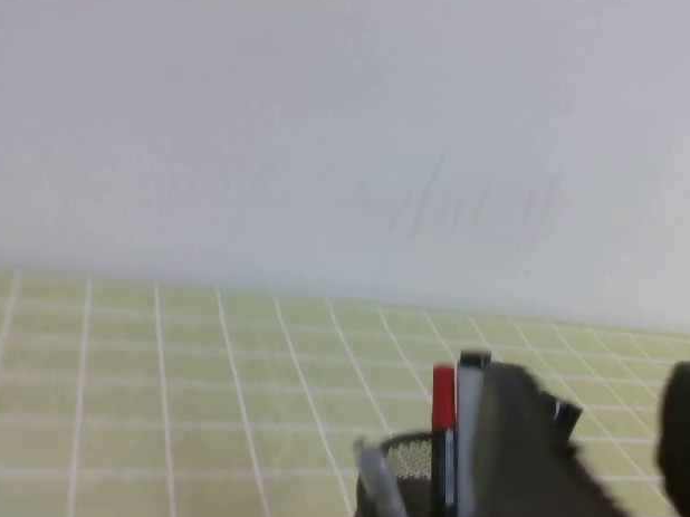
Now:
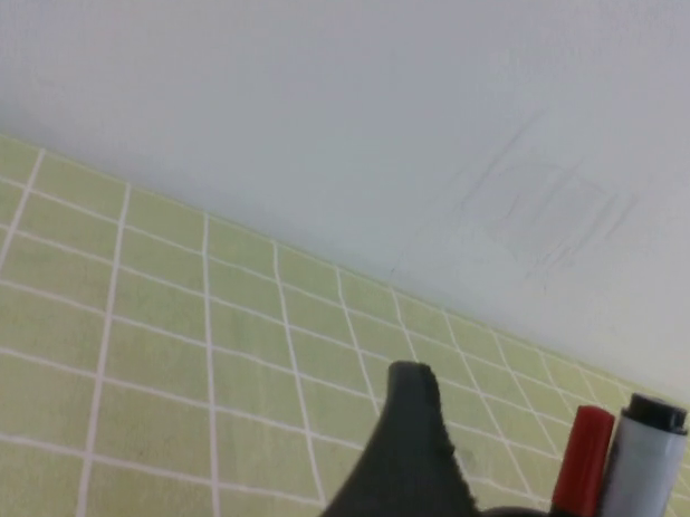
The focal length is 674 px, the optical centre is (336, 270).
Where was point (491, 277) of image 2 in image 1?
[456, 273]
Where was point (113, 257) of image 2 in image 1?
[157, 343]
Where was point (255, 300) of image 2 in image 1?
[267, 345]
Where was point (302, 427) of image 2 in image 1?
[316, 426]
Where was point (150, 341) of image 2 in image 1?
[195, 394]
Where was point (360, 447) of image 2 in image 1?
[362, 430]
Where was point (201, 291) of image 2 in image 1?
[225, 350]
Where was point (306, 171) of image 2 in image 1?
[283, 237]
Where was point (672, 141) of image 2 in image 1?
[562, 130]
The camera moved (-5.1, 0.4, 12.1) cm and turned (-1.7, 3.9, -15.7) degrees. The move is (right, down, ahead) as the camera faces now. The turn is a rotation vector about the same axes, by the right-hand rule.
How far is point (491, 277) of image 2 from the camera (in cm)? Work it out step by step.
In image 1: (456, 273)
Lens distortion: small
Without the rotation = (456, 273) rotated by (1.7, -3.9, 15.7) degrees = (407, 279)
Disparity in x = 407 − 491 = -84 px
Pixels from centre = 407 − 336 = 71 px
Depth = (focal length × move right − pixels from centre × move ahead) / disparity = (674 × (-5.1) − 71 × 12.1) / (-84) = (-3437.4 − 859.1) / (-84) = -4296.5 / (-84) = 51.1 cm
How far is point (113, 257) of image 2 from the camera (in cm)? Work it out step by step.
In image 1: (157, 343)
Lens distortion: small
Without the rotation = (157, 343) rotated by (1.7, -3.9, 15.7) degrees = (97, 266)
Disparity in x = 97 − 113 = -16 px
Pixels from centre = 97 − 336 = -239 px
Depth = (focal length × move right − pixels from centre × move ahead) / disparity = (674 × (-5.1) − (-239) × 12.1) / (-16) = (-3437.4 − (-2891.9)) / (-16) = -545.5 / (-16) = 34.1 cm
